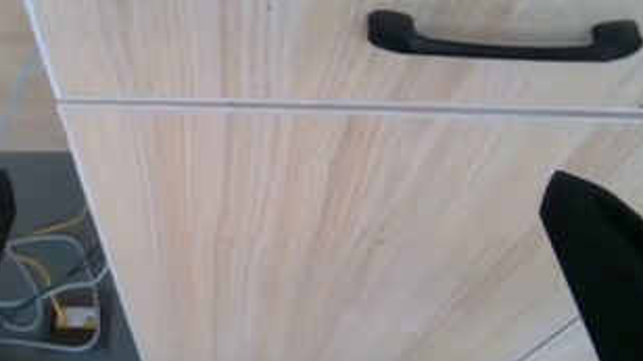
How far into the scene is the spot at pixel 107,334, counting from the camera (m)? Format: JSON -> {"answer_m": 0.989}
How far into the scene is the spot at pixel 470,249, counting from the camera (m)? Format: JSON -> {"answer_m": 0.554}
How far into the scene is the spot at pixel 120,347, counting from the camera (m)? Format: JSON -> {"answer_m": 0.985}
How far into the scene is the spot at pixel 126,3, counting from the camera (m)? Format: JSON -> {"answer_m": 0.310}
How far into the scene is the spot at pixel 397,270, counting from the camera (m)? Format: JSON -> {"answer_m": 0.577}
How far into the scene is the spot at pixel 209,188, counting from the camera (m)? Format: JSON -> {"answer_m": 0.449}
